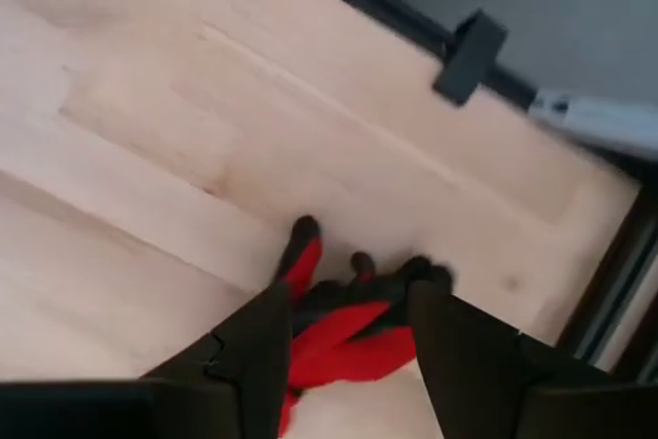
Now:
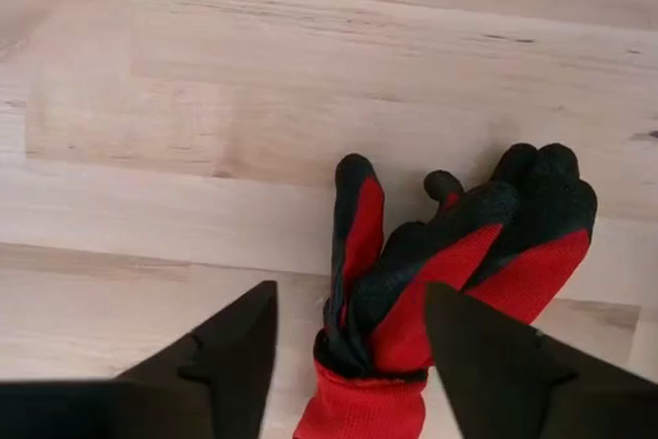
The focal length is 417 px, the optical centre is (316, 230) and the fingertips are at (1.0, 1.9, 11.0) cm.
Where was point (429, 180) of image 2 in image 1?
[355, 257]
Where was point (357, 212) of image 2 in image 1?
[299, 260]
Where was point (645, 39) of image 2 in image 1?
[524, 215]
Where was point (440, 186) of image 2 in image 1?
[361, 264]
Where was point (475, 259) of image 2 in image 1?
[365, 321]
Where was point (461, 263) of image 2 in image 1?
[355, 319]
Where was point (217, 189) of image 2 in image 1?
[199, 199]
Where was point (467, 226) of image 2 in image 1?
[369, 297]
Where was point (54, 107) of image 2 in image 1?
[98, 86]
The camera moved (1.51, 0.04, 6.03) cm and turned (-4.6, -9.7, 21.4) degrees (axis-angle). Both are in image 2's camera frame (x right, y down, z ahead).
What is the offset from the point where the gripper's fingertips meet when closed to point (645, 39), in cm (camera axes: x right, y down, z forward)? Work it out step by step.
Match in image 1: (524, 215)
Lens distortion: small
Without the rotation = (524, 215) rotated by (4.6, 9.7, -21.4) degrees = (594, 80)
Disparity in x = 594 - 645 = -51 px
Pixels from centre = 594 - 316 = 278 px
Depth = (focal length * move right - pixels from centre * move ahead) / disparity = (417 * 1.51 - 278 * 6.03) / (-51) = (629.67 - 1676.34) / (-51) = -1046.67 / (-51) = 20.5 cm
Right of the camera ≈ 16.4 cm
Down from the camera ≈ -9.6 cm
From the fingertips = (right, down, depth) - fingertips = (16.4, -9.6, 20.5) - (1.0, 1.9, 11.0) = (15.4, -11.5, 9.5) cm
Between the fingers? no
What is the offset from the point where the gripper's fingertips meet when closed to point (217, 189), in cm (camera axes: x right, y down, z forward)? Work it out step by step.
Match in image 1: (199, 199)
Lens distortion: small
Without the rotation = (199, 199) rotated by (4.6, 9.7, -21.4) degrees = (261, 198)
Disparity in x = 261 - 217 = 44 px
Pixels from centre = 261 - 316 = -55 px
Depth = (focal length * move right - pixels from centre * move ahead) / disparity = (417 * 1.51 - (-55) * 6.03) / 44 = (629.67 - (-331.65)) / 44 = 961.32 / 44 = 21.8 cm
Right of the camera = (x - centre x) * depth / focal length = (217 - 316) * 21.8 / 417 = -5.2 cm
Down from the camera = (y - centre y) * depth / focal length = (189 - 230) * 21.8 / 417 = -2.1 cm
From the fingertips = (right, down, depth) - fingertips = (-5.2, -2.1, 21.8) - (1.0, 1.9, 11.0) = (-6.2, -4.0, 10.8) cm
Between the fingers? no
